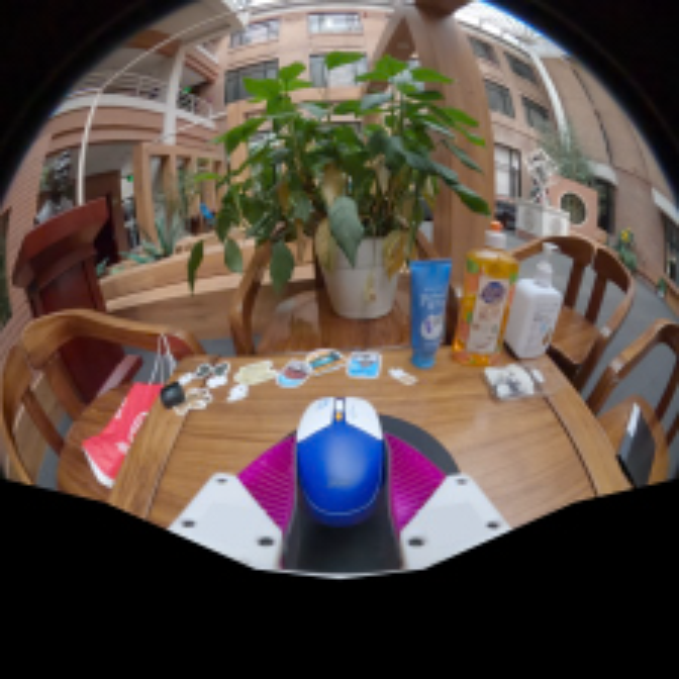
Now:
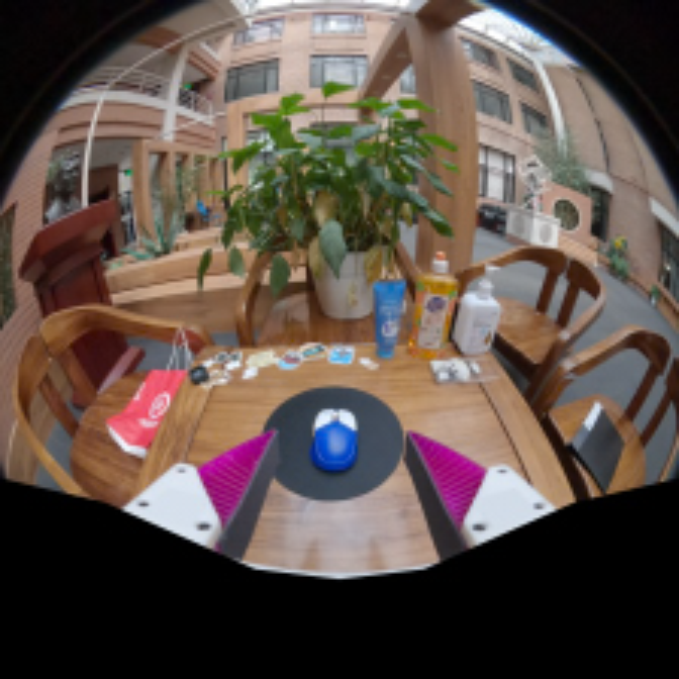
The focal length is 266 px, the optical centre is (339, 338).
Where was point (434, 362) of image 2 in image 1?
[489, 371]
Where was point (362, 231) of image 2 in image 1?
[379, 213]
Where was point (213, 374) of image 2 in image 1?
[190, 394]
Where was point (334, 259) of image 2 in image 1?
[349, 242]
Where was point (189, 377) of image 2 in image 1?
[160, 397]
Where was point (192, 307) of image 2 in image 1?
[191, 311]
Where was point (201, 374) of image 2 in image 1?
[175, 394]
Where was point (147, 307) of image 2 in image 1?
[142, 313]
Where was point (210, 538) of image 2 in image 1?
on the gripper
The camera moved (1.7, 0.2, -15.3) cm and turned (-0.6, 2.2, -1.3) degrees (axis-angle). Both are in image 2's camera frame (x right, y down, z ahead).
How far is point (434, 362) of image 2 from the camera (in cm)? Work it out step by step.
Match in image 1: (489, 371)
Lens distortion: too large to triangulate
Estimated depth: about 51.1 cm
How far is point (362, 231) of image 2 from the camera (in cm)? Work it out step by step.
Match in image 1: (379, 213)
Lens distortion: too large to triangulate
Estimated depth: about 86.8 cm
